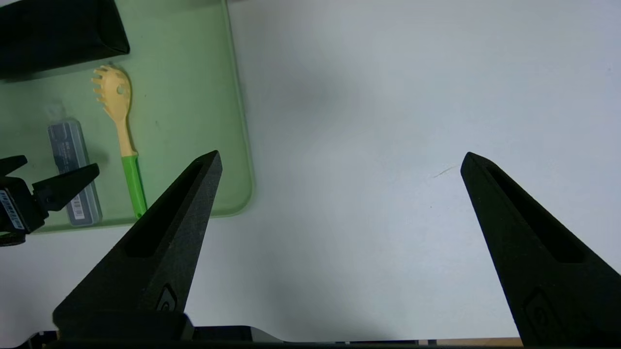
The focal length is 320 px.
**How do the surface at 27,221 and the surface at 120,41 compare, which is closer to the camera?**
the surface at 27,221

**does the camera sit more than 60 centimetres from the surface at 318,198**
no

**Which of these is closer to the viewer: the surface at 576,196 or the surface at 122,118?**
the surface at 576,196

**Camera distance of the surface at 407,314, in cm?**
35 centimetres

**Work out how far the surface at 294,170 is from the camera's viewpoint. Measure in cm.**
34 centimetres

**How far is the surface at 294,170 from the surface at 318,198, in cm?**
4 centimetres

